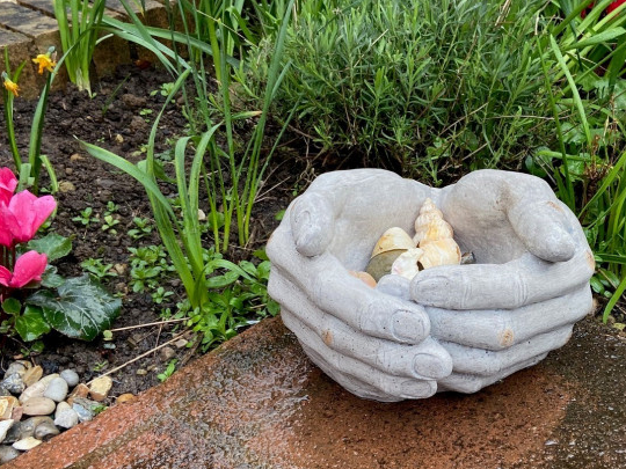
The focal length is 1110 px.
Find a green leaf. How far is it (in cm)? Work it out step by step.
Pixel: (77, 307)
Edges: (28, 300), (116, 313)
Size in the image = √((116 − 28)² + (313 − 300)²) = 89 px
Real size ≈ 8.1 cm
Depth = focal length × real size / size in the image = 1110 × 8.1 / 89 = 101.0 cm
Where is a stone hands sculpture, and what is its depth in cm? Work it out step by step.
Pixel: (439, 298)
Edges: (270, 286), (590, 277)
Size in the image = √((590 − 270)² + (286 − 277)²) = 320 px
Real size ≈ 25.1 cm
Depth = focal length × real size / size in the image = 1110 × 25.1 / 320 = 87.1 cm
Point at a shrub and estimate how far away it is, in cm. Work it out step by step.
Pixel: (414, 72)
Edges: (249, 77), (541, 70)
Size in the image = √((541 − 249)² + (77 − 70)²) = 292 px
Real size ≈ 30.3 cm
Depth = focal length × real size / size in the image = 1110 × 30.3 / 292 = 115.2 cm
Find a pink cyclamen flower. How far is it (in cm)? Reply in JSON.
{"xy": [9, 220], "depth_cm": 95.4}
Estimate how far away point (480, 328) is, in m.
0.85
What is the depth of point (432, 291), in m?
0.84
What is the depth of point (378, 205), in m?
0.97
